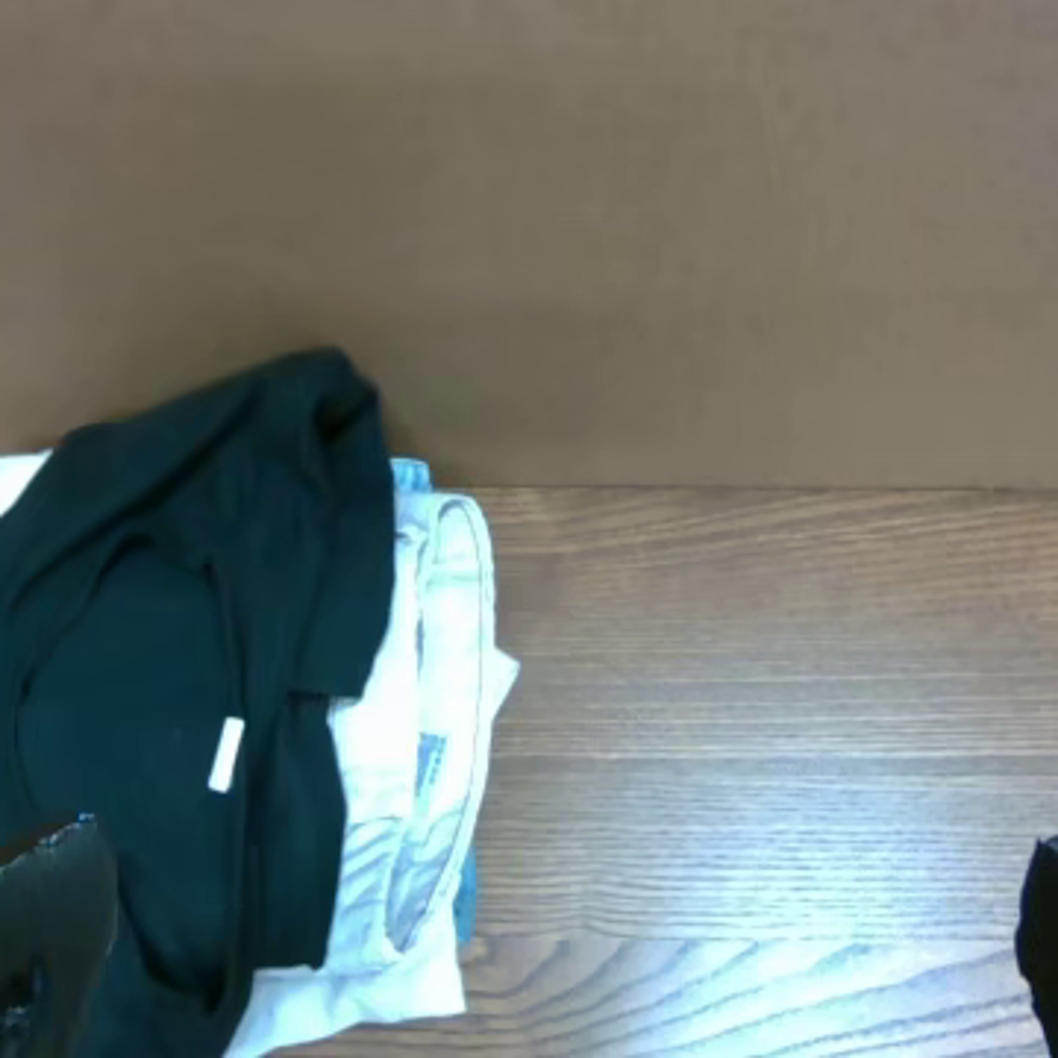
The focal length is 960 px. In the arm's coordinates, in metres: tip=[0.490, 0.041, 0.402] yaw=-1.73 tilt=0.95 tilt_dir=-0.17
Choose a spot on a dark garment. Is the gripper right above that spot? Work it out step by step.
Dark garment: at (163, 603)
Spot straight below the gripper: (556, 1005)
Gap right in the picture ≈ -0.166 m
Gap up in the picture ≈ 0.143 m
Picture right, in the arm's axes = (cos(yaw), sin(yaw)) = (cos(-1.73), sin(-1.73)) = (-0.159, -0.987)
Picture up, in the arm's axes = (-sin(yaw), cos(yaw)) = (0.987, -0.159)
Move = gap right × picture right + gap up × picture up = -0.166 × (-0.159, -0.987) + 0.143 × (0.987, -0.159) = (0.168, 0.141) m
Goal = tip + move = (0.490, 0.041) + (0.168, 0.141) = (0.658, 0.182) m
Distance to move = √(0.168² + 0.141²) = 0.219 m
Lined up (within 0.02 m)? 0.219 ≥ 0.02, so no
